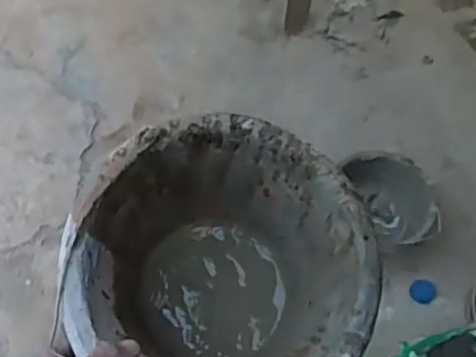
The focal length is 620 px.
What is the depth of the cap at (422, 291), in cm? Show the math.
Edges: (408, 291), (436, 291)
True span ~ 6.7 cm
Span in the image = 436 - 408 = 28 px
Depth = focal length * true span / span in the image = 620 * 6.7 / 28 = 148.4 cm
